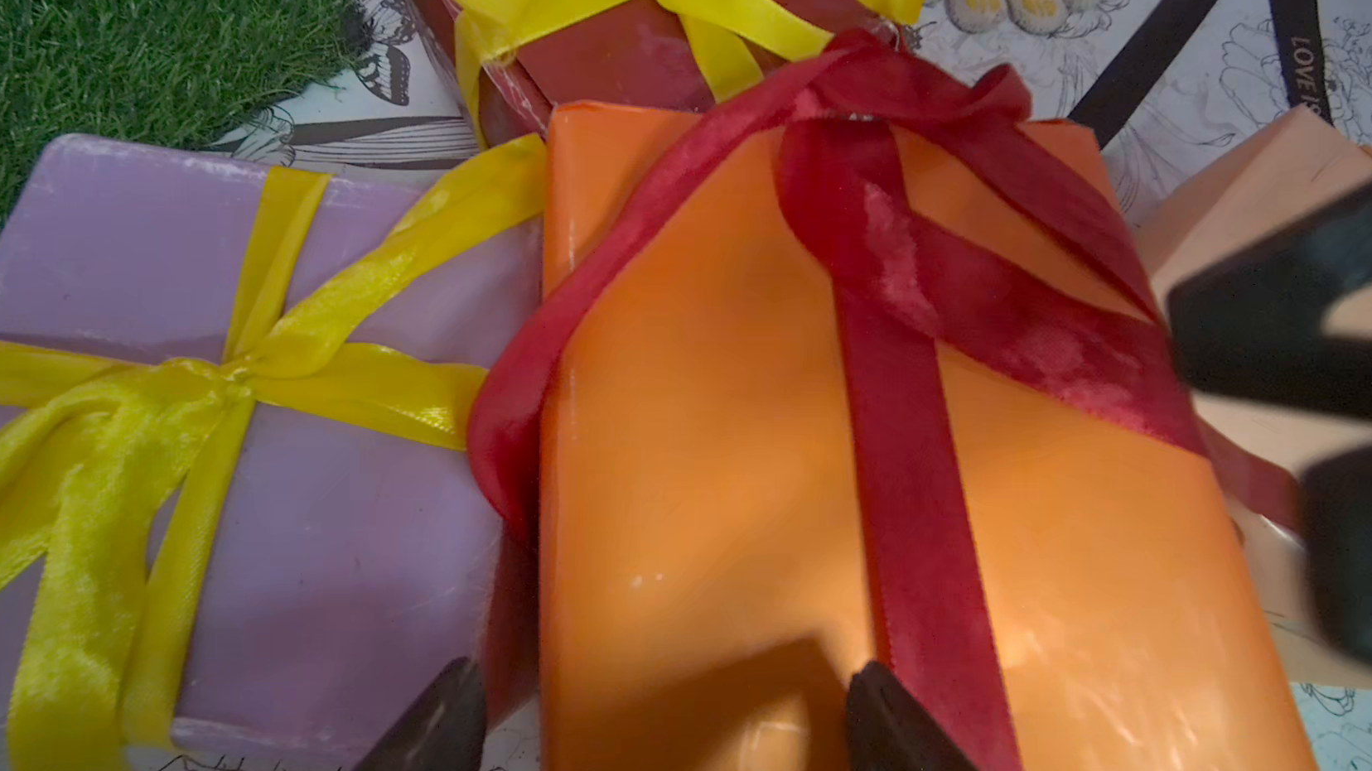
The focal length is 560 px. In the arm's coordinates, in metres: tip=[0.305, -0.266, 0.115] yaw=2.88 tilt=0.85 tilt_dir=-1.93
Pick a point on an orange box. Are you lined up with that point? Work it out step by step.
Orange box: at (707, 638)
Going straight down, the gripper lands at: (668, 692)
Error right in the picture ≈ 0.006 m
Error up in the picture ≈ 0.008 m
Picture right, in the arm's axes = (cos(yaw), sin(yaw)) = (cos(2.88), sin(2.88)) = (-0.966, 0.259)
Picture up, in the arm's axes = (-sin(yaw), cos(yaw)) = (-0.259, -0.966)
Move = error right × picture right + error up × picture up = 0.006 × (-0.966, 0.259) + 0.008 × (-0.259, -0.966) = (-0.008, -0.006) m
Goal = tip + move = (0.305, -0.266) + (-0.008, -0.006) = (0.297, -0.272) m
Length of the move = √((-0.008)² + (-0.006)²) = 0.010 m
Lined up (within 0.02 m)? 0.010 < 0.02, so yes
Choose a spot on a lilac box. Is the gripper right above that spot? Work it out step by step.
Lilac box: at (359, 527)
Going straight down, the gripper lands at: (668, 692)
Error right in the picture ≈ -0.065 m
Error up in the picture ≈ 0.028 m
Picture right, in the arm's axes = (cos(yaw), sin(yaw)) = (cos(2.88), sin(2.88)) = (-0.966, 0.259)
Picture up, in the arm's axes = (-sin(yaw), cos(yaw)) = (-0.259, -0.966)
Move = error right × picture right + error up × picture up = -0.065 × (-0.966, 0.259) + 0.028 × (-0.259, -0.966) = (0.056, -0.044) m
Goal = tip + move = (0.305, -0.266) + (0.056, -0.044) = (0.361, -0.310) m
Length of the move = √(0.056² + (-0.044)²) = 0.071 m
Lined up (within 0.02 m)? 0.071 ≥ 0.02, so no
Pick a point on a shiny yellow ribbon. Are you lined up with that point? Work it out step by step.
Shiny yellow ribbon: at (61, 489)
Going straight down, the gripper lands at: (668, 692)
Error right in the picture ≈ -0.119 m
Error up in the picture ≈ 0.033 m
Picture right, in the arm's axes = (cos(yaw), sin(yaw)) = (cos(2.88), sin(2.88)) = (-0.966, 0.259)
Picture up, in the arm's axes = (-sin(yaw), cos(yaw)) = (-0.259, -0.966)
Move = error right × picture right + error up × picture up = -0.119 × (-0.966, 0.259) + 0.033 × (-0.259, -0.966) = (0.106, -0.063) m
Goal = tip + move = (0.305, -0.266) + (0.106, -0.063) = (0.411, -0.329) m
Length of the move = √(0.106² + (-0.063)²) = 0.123 m
Lined up (within 0.02 m)? 0.123 ≥ 0.02, so no
